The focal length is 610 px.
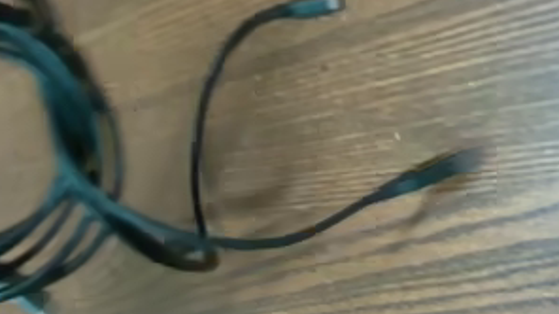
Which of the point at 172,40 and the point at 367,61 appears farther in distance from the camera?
the point at 172,40

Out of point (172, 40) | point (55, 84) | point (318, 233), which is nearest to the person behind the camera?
point (55, 84)

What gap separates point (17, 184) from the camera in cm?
56.8

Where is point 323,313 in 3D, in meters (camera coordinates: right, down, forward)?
(0.023, 0.081, 0.323)

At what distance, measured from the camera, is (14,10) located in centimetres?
22.5

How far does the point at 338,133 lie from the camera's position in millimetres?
318

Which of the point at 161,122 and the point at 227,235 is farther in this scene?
the point at 161,122

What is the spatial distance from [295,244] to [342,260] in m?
0.03

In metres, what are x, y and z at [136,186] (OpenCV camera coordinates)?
(-0.103, 0.021, 0.437)

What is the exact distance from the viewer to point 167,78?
1.362 ft

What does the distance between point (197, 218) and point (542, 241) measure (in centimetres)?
21.2

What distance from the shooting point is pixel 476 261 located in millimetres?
268

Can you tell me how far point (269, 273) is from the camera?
0.35 meters

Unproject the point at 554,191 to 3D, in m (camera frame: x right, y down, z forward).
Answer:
(0.108, 0.014, 0.247)

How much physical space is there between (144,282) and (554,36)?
30.6 centimetres

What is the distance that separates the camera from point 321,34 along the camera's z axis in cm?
32.6

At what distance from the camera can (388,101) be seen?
0.980 ft

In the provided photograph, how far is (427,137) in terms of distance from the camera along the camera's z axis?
285mm

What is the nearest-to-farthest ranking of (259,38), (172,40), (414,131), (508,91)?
1. (508,91)
2. (414,131)
3. (259,38)
4. (172,40)

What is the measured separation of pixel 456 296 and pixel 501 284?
0.070 ft

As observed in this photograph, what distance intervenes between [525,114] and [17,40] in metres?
0.20

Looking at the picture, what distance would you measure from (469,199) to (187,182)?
0.628 feet

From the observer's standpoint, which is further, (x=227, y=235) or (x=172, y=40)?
(x=172, y=40)
